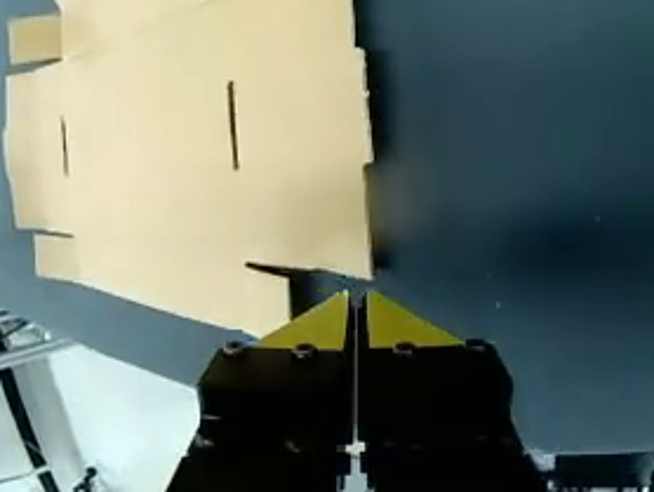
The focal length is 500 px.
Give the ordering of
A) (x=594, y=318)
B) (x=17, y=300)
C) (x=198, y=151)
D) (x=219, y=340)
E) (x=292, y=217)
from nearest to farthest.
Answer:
(x=594, y=318) < (x=292, y=217) < (x=198, y=151) < (x=219, y=340) < (x=17, y=300)

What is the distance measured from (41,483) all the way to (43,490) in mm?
69

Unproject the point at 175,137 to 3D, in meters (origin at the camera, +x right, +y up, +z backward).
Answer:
(-0.087, 0.058, -0.268)

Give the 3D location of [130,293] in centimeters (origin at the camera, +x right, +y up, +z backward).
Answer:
(-13.4, -3.8, -32.5)

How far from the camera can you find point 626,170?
0.15 metres

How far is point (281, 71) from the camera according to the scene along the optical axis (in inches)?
8.50

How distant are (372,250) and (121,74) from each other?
20.4 cm

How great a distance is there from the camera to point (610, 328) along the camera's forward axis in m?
0.16

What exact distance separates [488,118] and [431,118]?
23mm

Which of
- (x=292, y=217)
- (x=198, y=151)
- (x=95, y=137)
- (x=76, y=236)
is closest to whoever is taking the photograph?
(x=292, y=217)

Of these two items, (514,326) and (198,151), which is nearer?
(514,326)

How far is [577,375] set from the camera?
176mm

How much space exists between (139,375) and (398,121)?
6.154 ft

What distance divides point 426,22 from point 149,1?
18.3 cm

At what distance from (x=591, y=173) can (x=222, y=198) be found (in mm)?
178

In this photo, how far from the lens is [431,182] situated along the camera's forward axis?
0.19 m

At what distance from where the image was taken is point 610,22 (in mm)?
138

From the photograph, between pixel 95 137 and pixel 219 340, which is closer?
pixel 219 340

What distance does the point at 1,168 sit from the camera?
449 millimetres

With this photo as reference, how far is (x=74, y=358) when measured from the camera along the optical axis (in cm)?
216.5

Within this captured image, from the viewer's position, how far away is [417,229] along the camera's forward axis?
0.20m

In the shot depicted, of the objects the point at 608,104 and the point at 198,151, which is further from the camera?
the point at 198,151

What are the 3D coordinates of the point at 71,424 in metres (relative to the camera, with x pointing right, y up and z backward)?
(-1.439, -1.107, -2.463)
